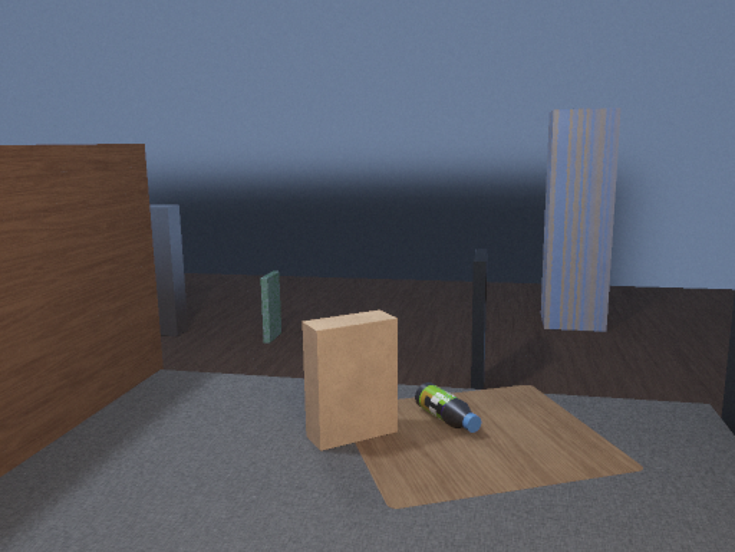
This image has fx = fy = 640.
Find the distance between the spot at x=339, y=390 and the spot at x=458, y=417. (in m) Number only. 0.22
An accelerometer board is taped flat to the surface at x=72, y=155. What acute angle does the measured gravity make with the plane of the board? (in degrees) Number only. 0
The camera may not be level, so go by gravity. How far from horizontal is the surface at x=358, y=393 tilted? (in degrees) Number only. 90
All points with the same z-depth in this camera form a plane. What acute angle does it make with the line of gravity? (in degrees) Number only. 12
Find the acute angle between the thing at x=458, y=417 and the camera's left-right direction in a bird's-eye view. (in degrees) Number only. 62
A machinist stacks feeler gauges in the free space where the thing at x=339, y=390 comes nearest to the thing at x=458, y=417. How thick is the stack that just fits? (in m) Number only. 0.08
